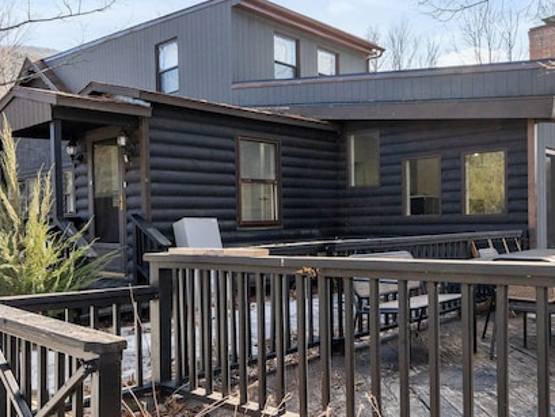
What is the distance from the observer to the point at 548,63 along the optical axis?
687 centimetres

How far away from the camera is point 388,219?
9.15 meters

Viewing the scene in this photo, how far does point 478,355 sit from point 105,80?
12.8 meters

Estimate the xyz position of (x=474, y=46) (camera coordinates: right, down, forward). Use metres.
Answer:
(8.03, -6.57, 22.96)

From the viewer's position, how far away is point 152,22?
13.2 meters

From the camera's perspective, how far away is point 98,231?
8897 mm

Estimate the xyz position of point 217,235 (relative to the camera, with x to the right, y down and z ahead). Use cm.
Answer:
(-83, 38, 781)

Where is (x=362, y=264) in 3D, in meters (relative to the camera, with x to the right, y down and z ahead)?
(0.37, 0.24, 2.41)

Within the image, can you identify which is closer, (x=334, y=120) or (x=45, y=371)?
(x=45, y=371)

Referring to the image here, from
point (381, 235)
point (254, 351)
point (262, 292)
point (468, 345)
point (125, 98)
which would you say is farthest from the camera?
point (381, 235)

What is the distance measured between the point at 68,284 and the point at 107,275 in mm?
373

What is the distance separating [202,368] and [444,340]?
2334 millimetres

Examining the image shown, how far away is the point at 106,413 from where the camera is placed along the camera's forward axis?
184 centimetres

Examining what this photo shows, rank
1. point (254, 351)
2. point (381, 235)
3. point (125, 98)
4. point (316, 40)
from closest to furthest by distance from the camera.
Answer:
point (254, 351) < point (125, 98) < point (381, 235) < point (316, 40)

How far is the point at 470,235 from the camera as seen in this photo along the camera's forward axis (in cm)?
608

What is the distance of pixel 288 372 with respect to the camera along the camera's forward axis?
3.90 meters

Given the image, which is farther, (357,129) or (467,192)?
(357,129)

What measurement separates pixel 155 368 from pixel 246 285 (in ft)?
3.19

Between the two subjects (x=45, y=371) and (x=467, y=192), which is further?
(x=467, y=192)

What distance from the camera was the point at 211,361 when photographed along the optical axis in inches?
121

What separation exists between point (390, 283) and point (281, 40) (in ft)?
30.1

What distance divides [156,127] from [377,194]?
3.87 metres

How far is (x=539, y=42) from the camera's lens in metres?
10.1
